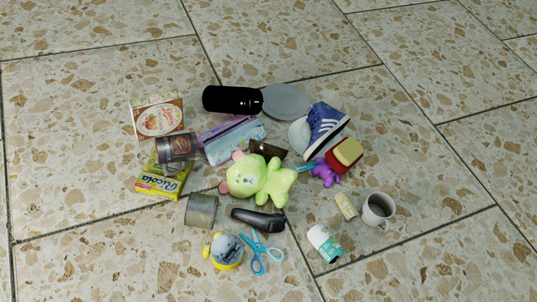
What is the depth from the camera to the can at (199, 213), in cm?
100.0
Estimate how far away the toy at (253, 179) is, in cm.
107.6
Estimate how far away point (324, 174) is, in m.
1.13
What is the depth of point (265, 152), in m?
1.11
